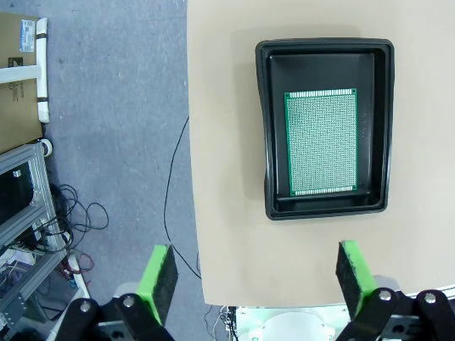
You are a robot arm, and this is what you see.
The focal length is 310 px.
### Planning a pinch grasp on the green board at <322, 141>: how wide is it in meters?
0.078 m

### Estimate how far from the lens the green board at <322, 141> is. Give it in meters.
0.333 m

